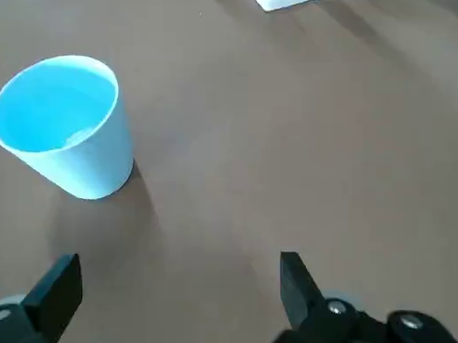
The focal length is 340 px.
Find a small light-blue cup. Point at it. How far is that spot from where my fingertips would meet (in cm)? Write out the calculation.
Where the fingertips would meet: pixel (183, 255), depth ~ 15.6 cm
Small light-blue cup: pixel (58, 113), depth ~ 24.5 cm
Ahead = object depth - fingertip depth = 24.5 - 15.6 = 8.9 cm
Right of the fingertips ~ -9.6 cm
Down from the fingertips ~ -7.1 cm
Total distance = sqrt(ahead**2 + right**2 + down**2) = sqrt(8.9**2 + (-9.6)**2 + (-7.1)**2) = 14.9 cm
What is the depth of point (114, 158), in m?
0.219
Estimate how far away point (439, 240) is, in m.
0.220
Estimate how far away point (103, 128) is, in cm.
18.9
